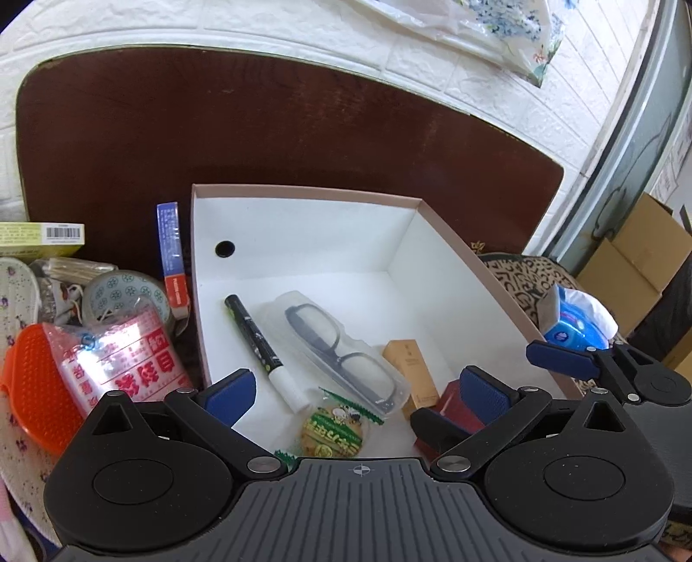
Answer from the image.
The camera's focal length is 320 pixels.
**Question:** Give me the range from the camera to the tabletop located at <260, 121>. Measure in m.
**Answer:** 0.262 meters

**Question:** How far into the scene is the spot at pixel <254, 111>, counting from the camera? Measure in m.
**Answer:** 0.251 meters

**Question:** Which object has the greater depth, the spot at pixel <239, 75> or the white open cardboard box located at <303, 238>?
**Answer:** the white open cardboard box located at <303, 238>

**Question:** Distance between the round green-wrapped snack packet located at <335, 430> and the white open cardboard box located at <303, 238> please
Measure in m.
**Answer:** 0.205 meters

